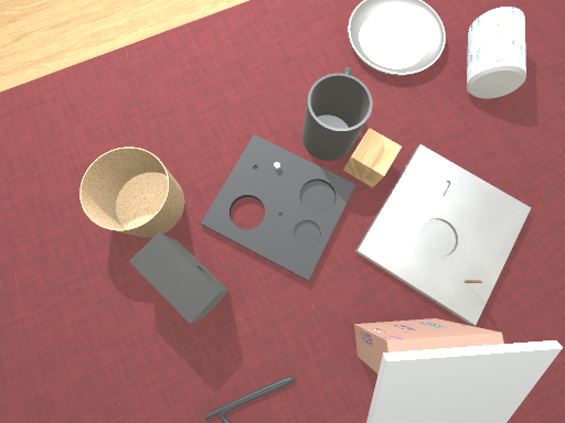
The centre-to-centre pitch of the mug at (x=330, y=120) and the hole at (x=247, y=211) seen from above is 172 mm.
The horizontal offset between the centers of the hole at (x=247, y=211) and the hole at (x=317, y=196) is 104 mm.
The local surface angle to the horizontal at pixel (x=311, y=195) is 0 degrees.
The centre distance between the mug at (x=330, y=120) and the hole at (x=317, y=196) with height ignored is 102 mm.
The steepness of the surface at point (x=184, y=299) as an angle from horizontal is 0 degrees.
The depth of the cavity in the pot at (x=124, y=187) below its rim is 76 mm.
